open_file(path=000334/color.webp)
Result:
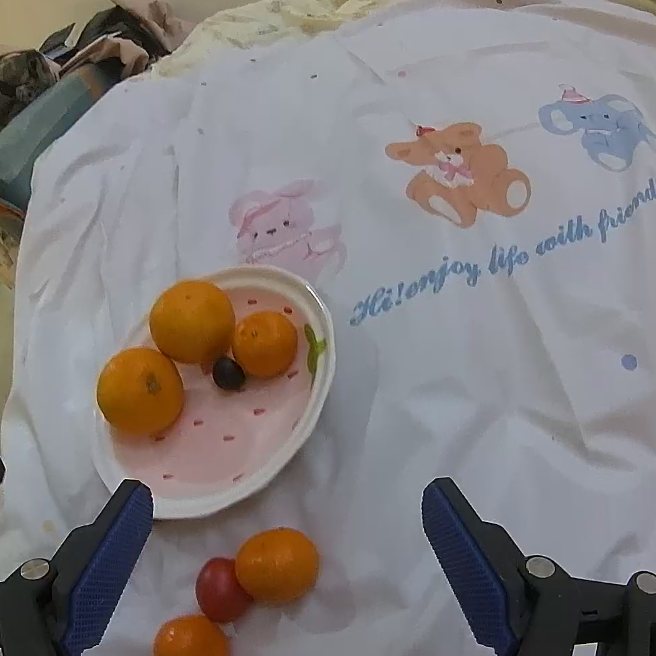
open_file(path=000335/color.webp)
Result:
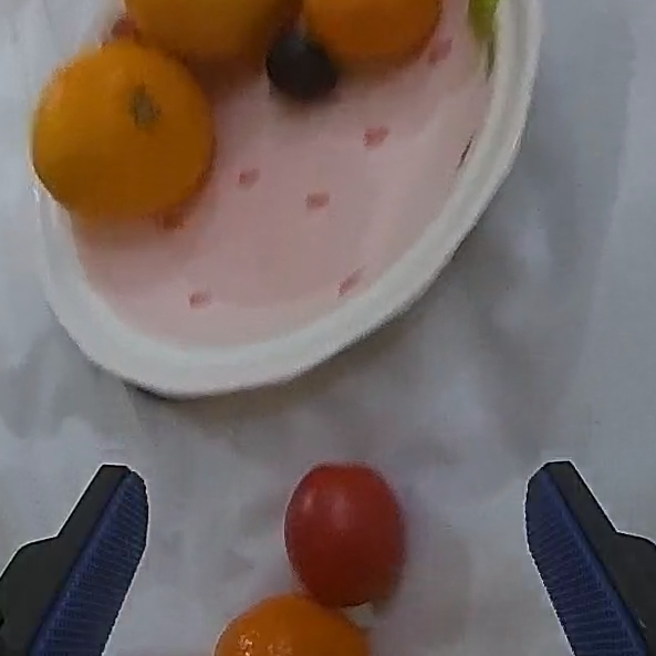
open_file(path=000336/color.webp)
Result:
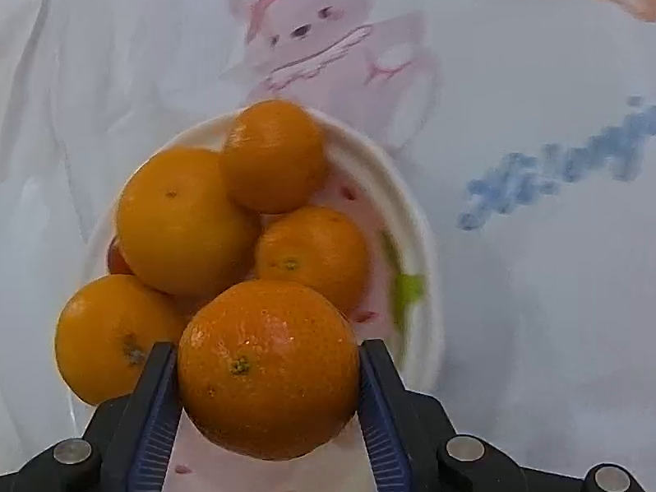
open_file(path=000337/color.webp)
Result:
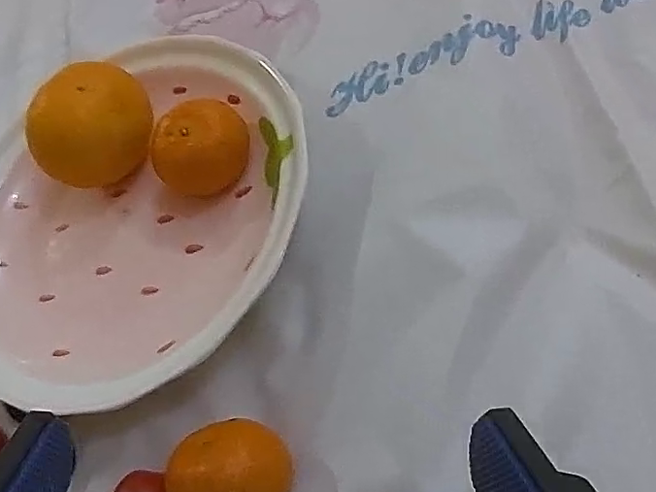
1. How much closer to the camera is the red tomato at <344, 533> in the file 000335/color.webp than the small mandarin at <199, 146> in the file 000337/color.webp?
8.4 cm.
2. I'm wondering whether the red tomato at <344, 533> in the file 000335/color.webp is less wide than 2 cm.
No.
